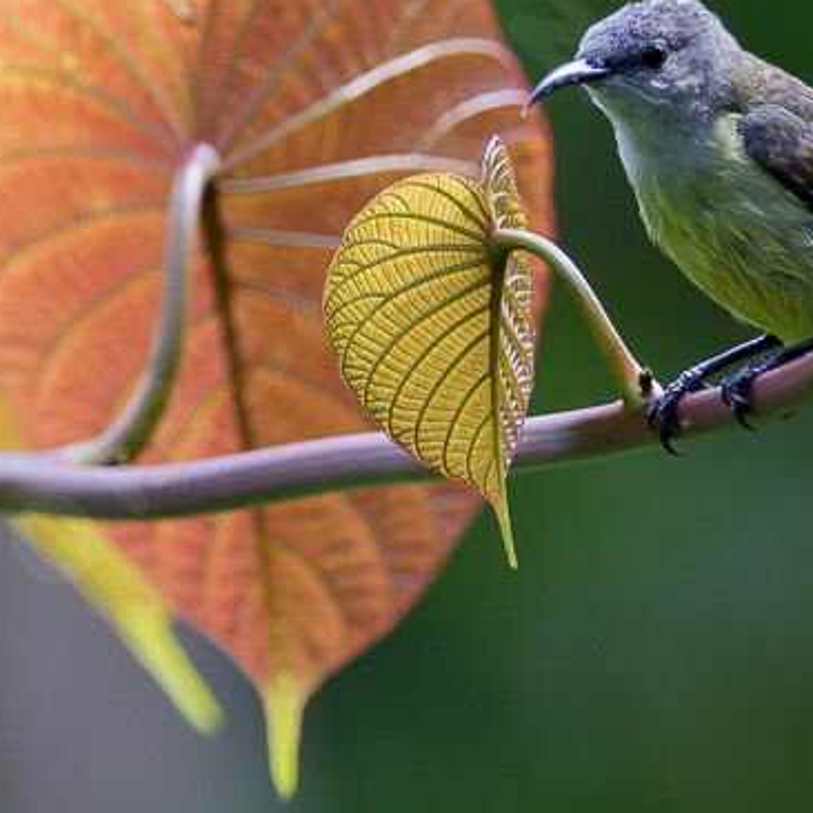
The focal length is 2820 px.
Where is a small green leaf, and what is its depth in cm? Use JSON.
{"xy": [440, 325], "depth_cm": 36.3}
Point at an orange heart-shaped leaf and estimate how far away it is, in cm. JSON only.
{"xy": [296, 165], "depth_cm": 46.9}
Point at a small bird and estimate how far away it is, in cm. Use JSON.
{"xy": [769, 201], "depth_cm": 42.6}
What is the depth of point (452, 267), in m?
0.36
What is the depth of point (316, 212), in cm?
46.9
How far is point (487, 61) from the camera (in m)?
0.45
